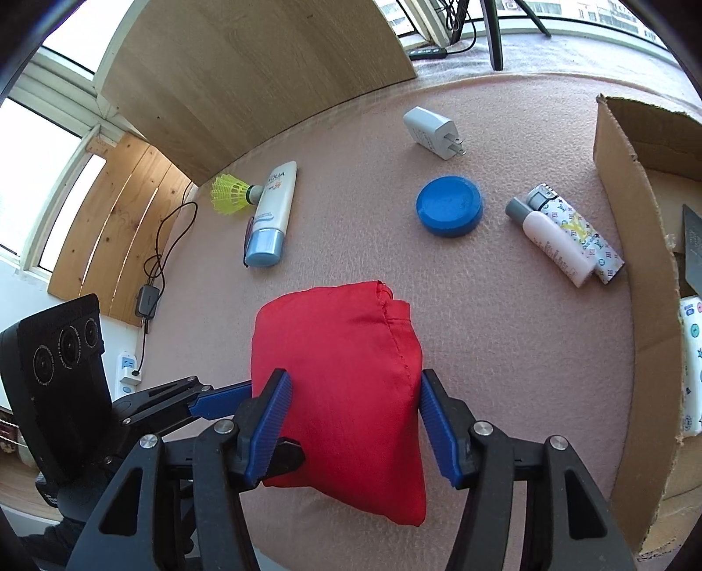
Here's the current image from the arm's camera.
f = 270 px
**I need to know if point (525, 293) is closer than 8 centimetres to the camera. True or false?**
False

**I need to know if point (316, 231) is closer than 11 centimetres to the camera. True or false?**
False

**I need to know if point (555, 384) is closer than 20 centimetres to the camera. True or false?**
True

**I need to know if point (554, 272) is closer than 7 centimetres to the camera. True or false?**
False

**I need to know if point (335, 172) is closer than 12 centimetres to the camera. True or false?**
False

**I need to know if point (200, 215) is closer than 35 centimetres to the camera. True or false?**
False

